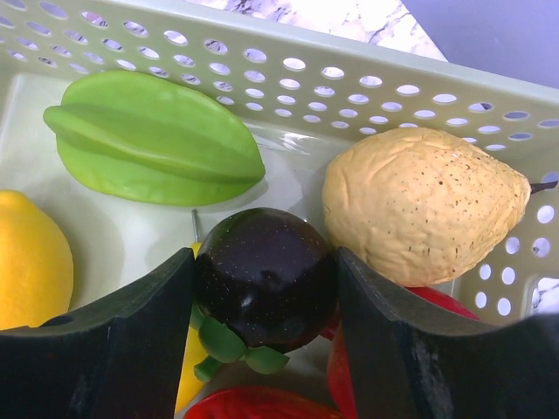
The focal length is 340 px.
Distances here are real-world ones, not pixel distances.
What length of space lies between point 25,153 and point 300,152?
0.491 ft

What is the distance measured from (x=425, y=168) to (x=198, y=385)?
13.7 centimetres

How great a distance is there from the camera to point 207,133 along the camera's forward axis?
0.506ft

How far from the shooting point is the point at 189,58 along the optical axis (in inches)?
5.52

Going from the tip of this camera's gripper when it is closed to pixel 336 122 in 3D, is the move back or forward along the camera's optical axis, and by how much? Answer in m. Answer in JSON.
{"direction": "forward", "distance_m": 0.025}

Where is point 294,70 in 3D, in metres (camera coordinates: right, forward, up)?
(0.005, 0.137, 0.056)

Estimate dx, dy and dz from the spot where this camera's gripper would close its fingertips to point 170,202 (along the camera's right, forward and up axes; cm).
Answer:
(-4.5, 1.0, 2.4)

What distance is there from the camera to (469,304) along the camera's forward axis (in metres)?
0.18

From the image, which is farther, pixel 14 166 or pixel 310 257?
pixel 14 166

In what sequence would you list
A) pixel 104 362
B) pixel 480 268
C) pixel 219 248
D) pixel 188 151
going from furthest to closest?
pixel 480 268, pixel 188 151, pixel 219 248, pixel 104 362

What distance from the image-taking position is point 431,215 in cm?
12.8

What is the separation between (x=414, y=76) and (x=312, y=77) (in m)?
0.04

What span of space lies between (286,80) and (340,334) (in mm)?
109

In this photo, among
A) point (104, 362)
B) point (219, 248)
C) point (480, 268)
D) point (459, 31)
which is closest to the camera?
point (104, 362)

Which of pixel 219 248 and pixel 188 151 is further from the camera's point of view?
pixel 188 151

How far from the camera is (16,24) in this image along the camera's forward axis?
0.14m

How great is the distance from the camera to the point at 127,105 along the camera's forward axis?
0.484 feet

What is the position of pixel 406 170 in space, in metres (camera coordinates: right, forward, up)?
(0.048, 0.132, 0.016)

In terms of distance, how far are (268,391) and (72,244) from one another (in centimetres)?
12.7

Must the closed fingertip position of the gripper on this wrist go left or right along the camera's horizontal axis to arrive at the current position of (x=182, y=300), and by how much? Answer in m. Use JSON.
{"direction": "left", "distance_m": 0.029}

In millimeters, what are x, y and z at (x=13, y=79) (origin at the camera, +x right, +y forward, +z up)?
(-143, 181, 70)

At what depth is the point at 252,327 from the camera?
0.392ft

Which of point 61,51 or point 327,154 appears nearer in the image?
point 61,51

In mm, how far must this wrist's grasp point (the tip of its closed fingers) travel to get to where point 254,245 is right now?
25

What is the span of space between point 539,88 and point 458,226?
2.29 inches

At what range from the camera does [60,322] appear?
7.4cm

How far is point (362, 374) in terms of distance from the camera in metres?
0.10
